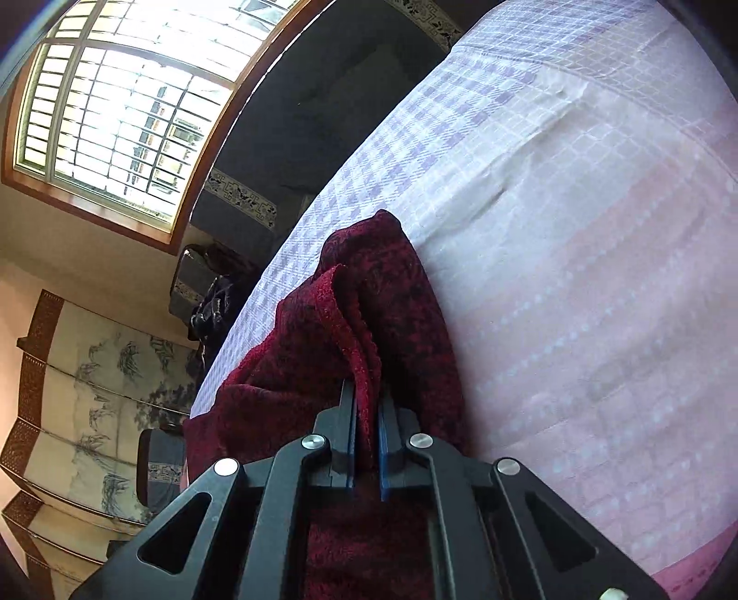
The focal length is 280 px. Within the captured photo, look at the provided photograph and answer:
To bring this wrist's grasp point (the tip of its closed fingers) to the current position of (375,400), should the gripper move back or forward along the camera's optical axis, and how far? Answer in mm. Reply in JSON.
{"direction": "back", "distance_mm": 30}

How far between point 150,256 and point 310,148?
1.263 metres

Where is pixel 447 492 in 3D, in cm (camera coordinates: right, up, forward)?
(1.9, -4.3, 5.7)

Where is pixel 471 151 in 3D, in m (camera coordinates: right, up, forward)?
(0.063, 0.100, 0.146)

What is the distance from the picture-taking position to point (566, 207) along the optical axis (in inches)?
3.62

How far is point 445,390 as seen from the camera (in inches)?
4.16

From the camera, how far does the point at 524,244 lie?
0.106 metres

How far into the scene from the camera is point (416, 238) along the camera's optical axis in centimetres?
16.4

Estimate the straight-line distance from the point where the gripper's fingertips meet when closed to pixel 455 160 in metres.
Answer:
0.146

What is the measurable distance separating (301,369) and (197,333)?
110.0 cm

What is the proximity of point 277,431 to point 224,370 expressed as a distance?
33.3 cm

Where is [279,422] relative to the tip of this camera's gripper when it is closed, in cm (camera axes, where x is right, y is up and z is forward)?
(-5.6, -3.0, 3.0)

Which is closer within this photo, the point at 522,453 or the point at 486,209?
the point at 522,453

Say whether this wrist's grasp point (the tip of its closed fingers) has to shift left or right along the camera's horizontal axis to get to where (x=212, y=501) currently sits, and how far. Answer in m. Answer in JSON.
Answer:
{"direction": "left", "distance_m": 0.040}

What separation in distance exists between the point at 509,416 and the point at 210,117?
169.4cm

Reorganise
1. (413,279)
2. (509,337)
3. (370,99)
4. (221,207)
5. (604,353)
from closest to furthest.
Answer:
(604,353)
(509,337)
(413,279)
(370,99)
(221,207)

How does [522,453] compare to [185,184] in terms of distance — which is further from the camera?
[185,184]

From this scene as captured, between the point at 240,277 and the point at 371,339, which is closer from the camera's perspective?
the point at 371,339

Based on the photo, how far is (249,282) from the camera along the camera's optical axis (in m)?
1.135

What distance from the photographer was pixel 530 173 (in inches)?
4.31

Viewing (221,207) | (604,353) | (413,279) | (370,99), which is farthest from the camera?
(221,207)

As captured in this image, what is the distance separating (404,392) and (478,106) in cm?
19.5

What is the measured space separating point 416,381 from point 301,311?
59 millimetres

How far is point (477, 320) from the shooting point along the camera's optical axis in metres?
0.117

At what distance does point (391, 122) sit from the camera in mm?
250

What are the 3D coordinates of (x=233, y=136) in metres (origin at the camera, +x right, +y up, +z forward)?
(-0.531, 0.694, 0.862)

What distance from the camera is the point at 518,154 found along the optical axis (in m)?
0.117
